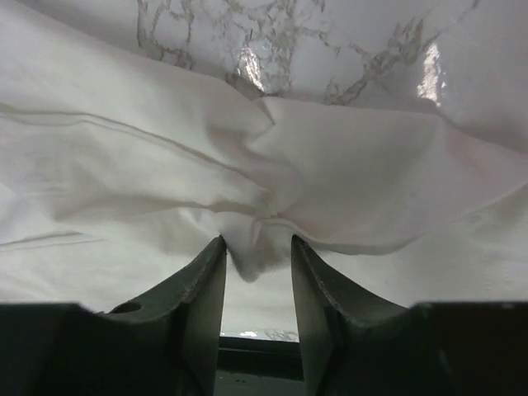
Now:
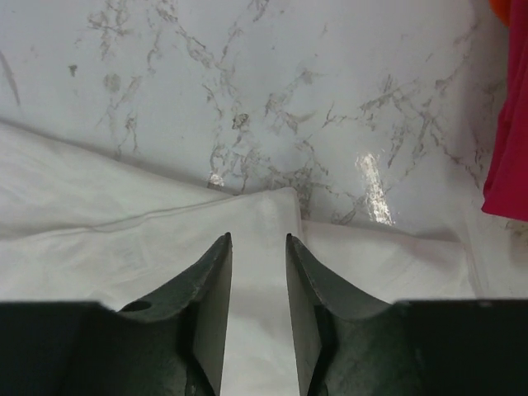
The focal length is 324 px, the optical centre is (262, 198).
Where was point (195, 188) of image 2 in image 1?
[121, 40]
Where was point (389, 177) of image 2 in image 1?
[440, 14]
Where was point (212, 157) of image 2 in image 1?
out of view
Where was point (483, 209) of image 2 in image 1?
out of view
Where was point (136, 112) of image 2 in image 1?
out of view
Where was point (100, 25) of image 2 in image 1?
out of view
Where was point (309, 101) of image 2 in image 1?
out of view
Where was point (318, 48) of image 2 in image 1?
out of view
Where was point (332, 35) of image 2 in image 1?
out of view
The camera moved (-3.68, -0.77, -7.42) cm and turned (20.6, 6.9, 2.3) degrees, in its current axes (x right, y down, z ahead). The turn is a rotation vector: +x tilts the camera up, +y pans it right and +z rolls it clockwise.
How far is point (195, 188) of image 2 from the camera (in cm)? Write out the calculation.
In image 1: (121, 40)
Lens distortion: small
Corrected for the turn = (121, 40) rotated by (-20.6, -6.9, -2.3) degrees = (85, 169)
Disparity in x = 85 - 195 = -110 px
Pixels from centre = 85 - 262 = -177 px
Depth = (focal length * move right - pixels from centre * move ahead) / disparity = (324 * (-3.68) - (-177) * (-7.42)) / (-110) = (-1192.32 - 1313.34) / (-110) = -2505.66 / (-110) = 22.8 cm
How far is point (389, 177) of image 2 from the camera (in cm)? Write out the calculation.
In image 1: (440, 14)
Lens distortion: small
Corrected for the turn = (440, 14) rotated by (-20.6, -6.9, -2.3) degrees = (370, 147)
Disparity in y = 147 - 177 = -30 px
Pixels from centre = 147 - 198 = -51 px
Depth = (focal length * move down - pixels from centre * move ahead) / disparity = (324 * (-0.77) - (-51) * (-7.42)) / (-30) = (-249.48 - 378.42) / (-30) = -627.9 / (-30) = 20.9 cm
